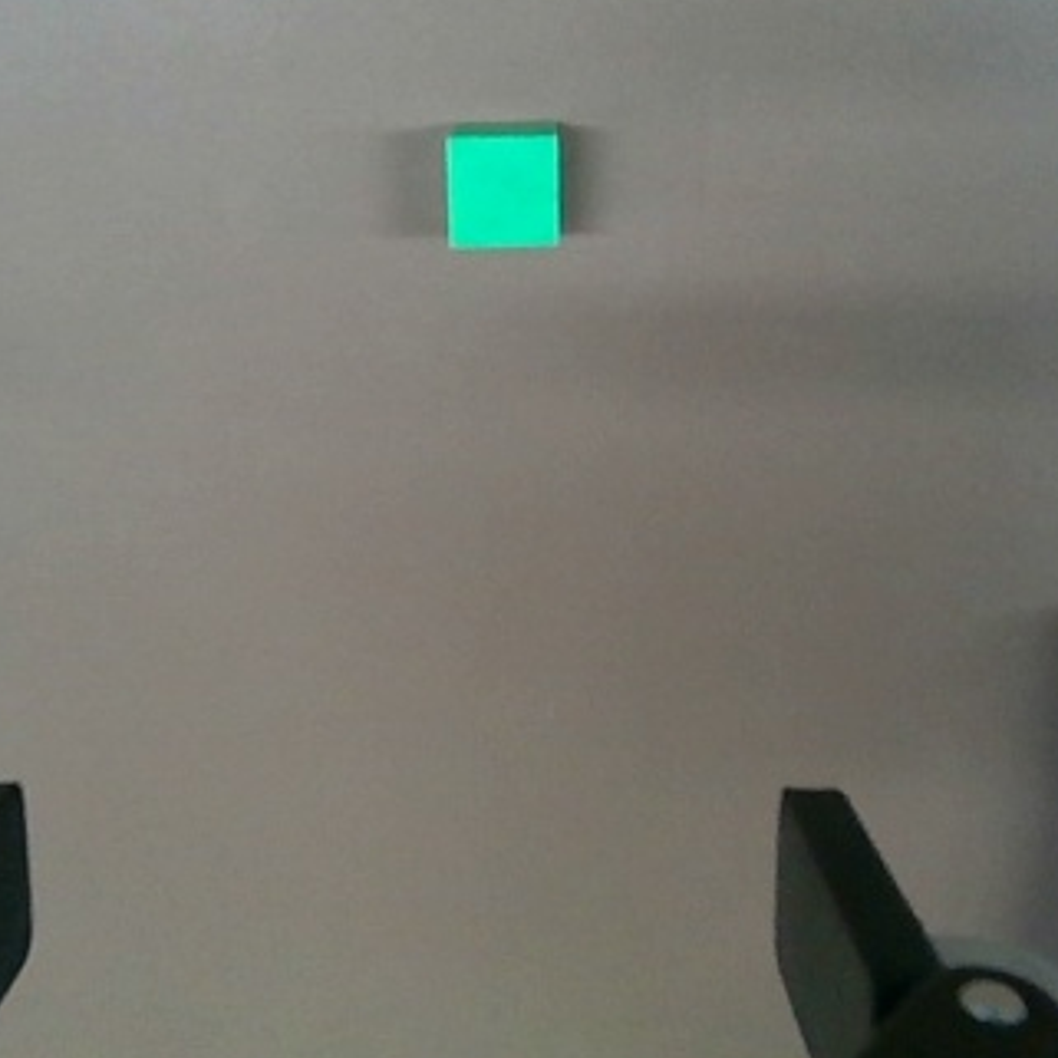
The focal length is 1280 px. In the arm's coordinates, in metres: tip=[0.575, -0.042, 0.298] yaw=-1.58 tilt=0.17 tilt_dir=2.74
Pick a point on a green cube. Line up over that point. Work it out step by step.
Green cube: at (499, 166)
Where the gripper would land: (510, 359)
Gap right in the picture ≈ -0.001 m
Gap up in the picture ≈ 0.070 m
Picture right, in the arm's axes = (cos(yaw), sin(yaw)) = (cos(-1.58), sin(-1.58)) = (-0.009, -1.000)
Picture up, in the arm's axes = (-sin(yaw), cos(yaw)) = (1.000, -0.009)
Move = gap right · picture right + gap up · picture up = -0.001 · (-0.009, -1.000) + 0.070 · (1.000, -0.009) = (0.070, 0.000) m
Goal = tip + move = (0.575, -0.042) + (0.070, 0.000) = (0.645, -0.042) m
Length of the move = √(0.070² + 0.000²) = 0.070 m
Lined up to begin with (within 0.02 m)? 0.070 ≥ 0.02, so no
